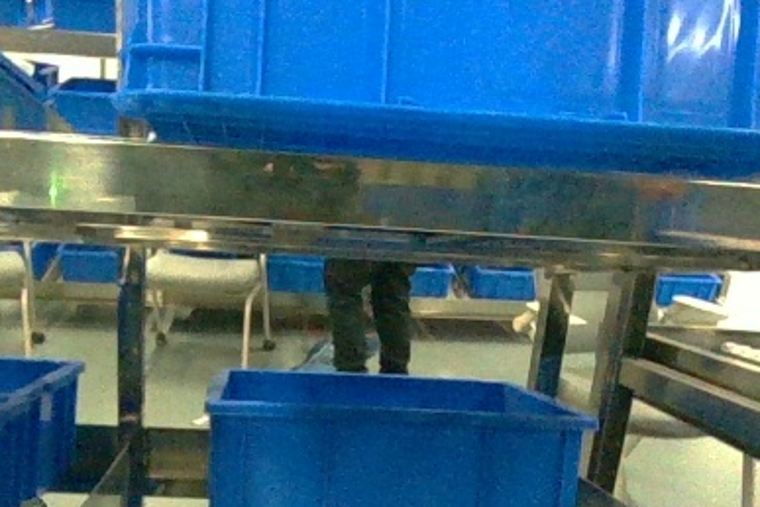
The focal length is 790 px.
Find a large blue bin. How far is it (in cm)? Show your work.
Pixel: (321, 456)
Edges: (211, 454), (576, 467)
Span in pixels = sqrt((576 - 211)**2 + (467 - 454)**2) = 365 px
Physical span ~ 43.8 cm
Distance = focal length * physical span / span in pixels = 790 * 43.8 / 365 = 94.8 cm
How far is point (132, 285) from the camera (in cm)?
110.4
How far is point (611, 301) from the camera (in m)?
1.156
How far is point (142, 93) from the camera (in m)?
0.385
